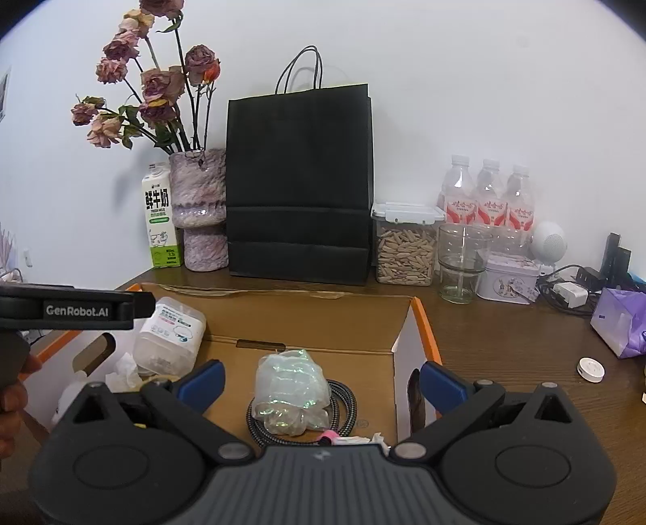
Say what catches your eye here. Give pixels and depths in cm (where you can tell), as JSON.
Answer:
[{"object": "small white disc", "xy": [590, 368]}, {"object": "jar", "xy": [170, 335], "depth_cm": 27.1}, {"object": "coiled braided cable", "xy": [343, 408]}, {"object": "purple pack", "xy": [622, 319]}]

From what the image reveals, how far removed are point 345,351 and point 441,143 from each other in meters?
0.434

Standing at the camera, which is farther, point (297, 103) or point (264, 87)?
point (264, 87)

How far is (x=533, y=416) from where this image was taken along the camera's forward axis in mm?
62

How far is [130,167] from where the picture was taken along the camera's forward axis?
657 millimetres

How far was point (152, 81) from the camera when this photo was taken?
0.340 metres

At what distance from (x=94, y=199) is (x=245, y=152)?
659 millimetres

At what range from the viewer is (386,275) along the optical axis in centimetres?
50.9

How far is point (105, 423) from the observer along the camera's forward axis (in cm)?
5.3

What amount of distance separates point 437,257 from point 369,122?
249mm

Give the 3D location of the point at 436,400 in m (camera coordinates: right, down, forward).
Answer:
(0.047, 0.046, 0.115)

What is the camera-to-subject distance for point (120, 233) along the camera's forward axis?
29.55 inches

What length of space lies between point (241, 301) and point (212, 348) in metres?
0.072

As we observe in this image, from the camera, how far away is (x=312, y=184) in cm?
47.1

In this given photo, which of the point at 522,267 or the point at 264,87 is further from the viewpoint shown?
the point at 264,87

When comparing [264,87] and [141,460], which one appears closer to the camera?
[141,460]

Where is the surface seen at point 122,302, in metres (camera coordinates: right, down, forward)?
(-0.108, 0.006, 0.135)

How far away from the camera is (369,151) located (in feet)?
1.424
